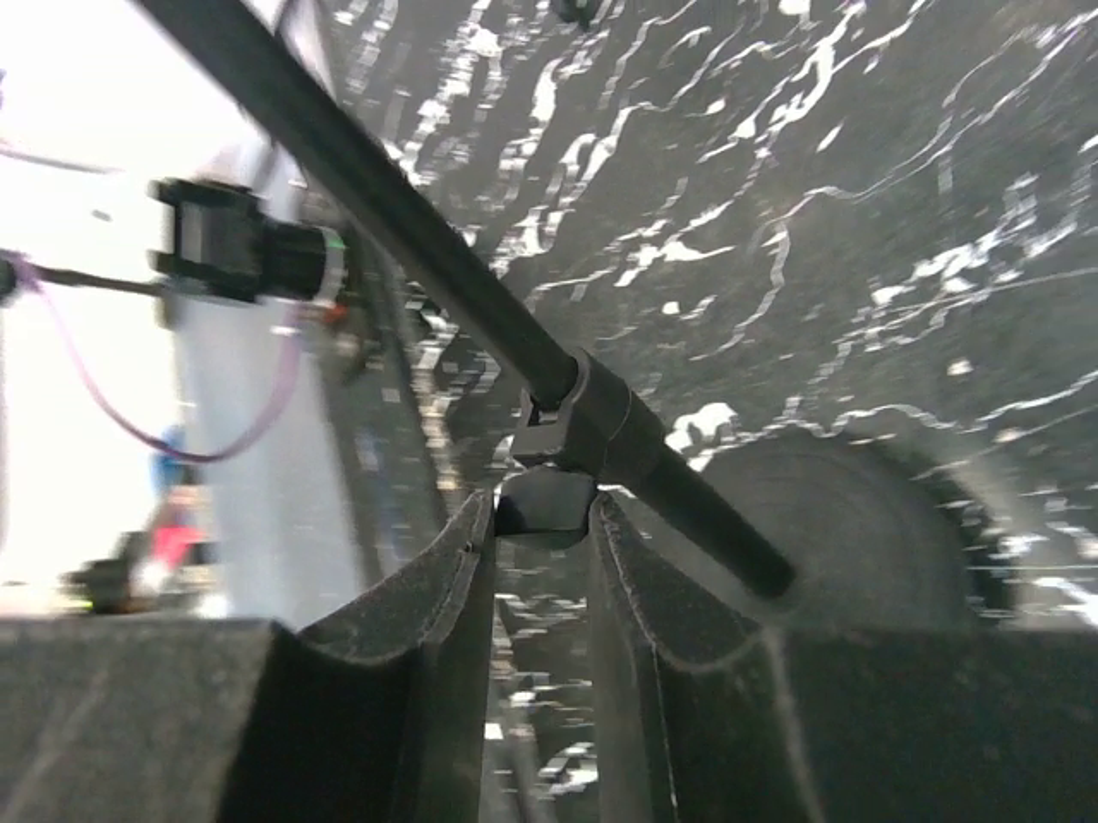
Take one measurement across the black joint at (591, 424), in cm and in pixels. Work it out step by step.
True span ≈ 2.3 cm
Opposite edges: (581, 470), (604, 368)
Apparent span = sqrt((604 - 581)^2 + (470 - 368)^2) = 105 px
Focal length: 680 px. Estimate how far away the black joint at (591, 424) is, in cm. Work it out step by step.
Depth = focal length * true span / apparent span = 680 * 2.3 / 105 = 14.9 cm
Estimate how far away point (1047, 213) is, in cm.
20.8
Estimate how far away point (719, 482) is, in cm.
29.5
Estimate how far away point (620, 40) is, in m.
0.34
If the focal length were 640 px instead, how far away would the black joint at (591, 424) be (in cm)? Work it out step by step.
Depth = focal length * true span / apparent span = 640 * 2.3 / 105 = 14.0 cm
